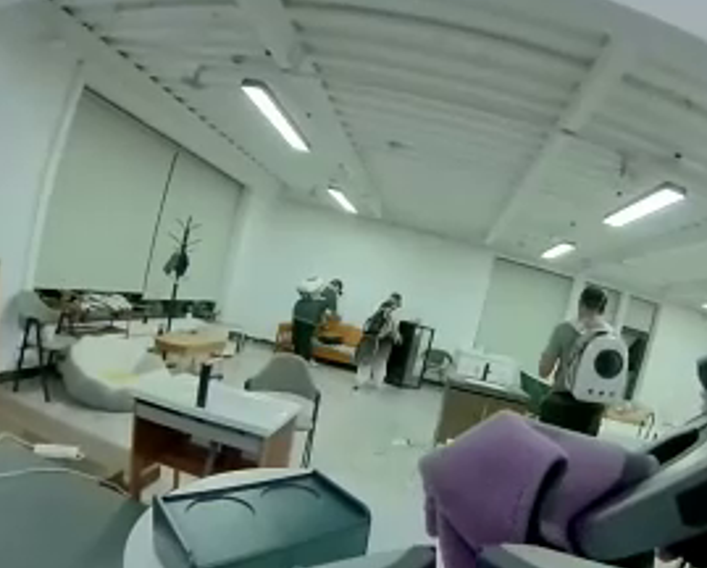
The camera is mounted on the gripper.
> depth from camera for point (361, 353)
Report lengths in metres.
5.01 m
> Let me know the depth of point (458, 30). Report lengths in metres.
2.06 m
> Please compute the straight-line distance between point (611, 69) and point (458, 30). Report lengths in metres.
0.86 m
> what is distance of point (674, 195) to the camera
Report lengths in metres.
2.24 m
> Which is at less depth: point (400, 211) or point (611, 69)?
point (611, 69)
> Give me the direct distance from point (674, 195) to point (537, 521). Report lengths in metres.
3.11 m
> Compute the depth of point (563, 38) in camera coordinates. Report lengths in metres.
1.78 m
